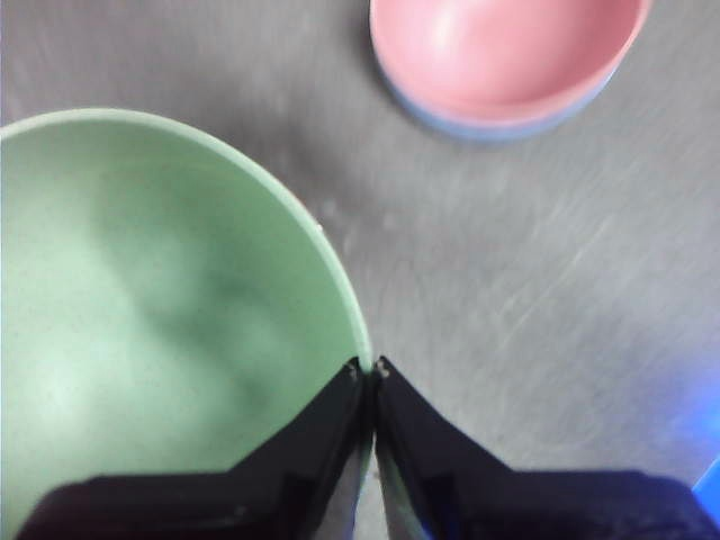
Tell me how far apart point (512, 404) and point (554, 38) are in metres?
0.250

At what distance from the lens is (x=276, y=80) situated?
0.403 m

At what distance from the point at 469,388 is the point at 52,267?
26.8 centimetres

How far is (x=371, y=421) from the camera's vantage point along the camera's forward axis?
120 mm

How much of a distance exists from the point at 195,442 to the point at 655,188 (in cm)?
33.2

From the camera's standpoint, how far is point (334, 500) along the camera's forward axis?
0.089 meters

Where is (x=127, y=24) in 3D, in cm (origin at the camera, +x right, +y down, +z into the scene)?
(-20.1, -20.6, 42.8)

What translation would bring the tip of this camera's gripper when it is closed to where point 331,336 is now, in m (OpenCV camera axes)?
(-0.011, -0.007, 0.018)

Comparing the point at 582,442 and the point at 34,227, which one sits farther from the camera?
the point at 582,442

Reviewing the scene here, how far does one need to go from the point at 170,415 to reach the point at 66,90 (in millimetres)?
371

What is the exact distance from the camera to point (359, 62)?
39.6cm

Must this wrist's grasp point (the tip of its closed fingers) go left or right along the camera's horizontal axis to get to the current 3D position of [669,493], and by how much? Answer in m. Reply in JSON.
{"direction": "right", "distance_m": 0.032}

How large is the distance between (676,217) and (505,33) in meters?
0.175

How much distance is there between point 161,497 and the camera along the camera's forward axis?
54 mm

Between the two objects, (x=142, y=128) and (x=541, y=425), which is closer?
(x=142, y=128)

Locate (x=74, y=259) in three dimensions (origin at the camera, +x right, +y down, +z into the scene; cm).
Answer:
(-9.2, -0.4, 16.0)

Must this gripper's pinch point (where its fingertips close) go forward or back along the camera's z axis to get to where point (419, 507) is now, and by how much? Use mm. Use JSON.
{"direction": "back", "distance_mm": 58}

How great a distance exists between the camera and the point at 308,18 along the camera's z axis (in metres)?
0.407

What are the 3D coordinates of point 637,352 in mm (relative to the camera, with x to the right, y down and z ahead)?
(178, 54, 340)

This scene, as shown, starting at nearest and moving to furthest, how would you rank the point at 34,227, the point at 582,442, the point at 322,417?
the point at 322,417 < the point at 34,227 < the point at 582,442

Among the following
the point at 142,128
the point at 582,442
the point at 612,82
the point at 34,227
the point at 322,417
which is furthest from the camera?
the point at 612,82

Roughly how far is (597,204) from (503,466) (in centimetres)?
31.9

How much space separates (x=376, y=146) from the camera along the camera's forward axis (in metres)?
0.384

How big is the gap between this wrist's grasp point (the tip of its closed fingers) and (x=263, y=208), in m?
0.055

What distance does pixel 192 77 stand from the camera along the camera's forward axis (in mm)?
413

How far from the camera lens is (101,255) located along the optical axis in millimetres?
163
